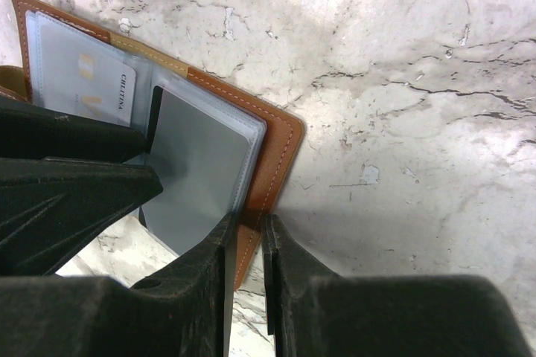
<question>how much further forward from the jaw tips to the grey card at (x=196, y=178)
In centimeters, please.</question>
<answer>The grey card at (x=196, y=178) is 1.7 cm ahead.</answer>
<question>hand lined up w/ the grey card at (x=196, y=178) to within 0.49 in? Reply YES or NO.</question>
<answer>NO.</answer>
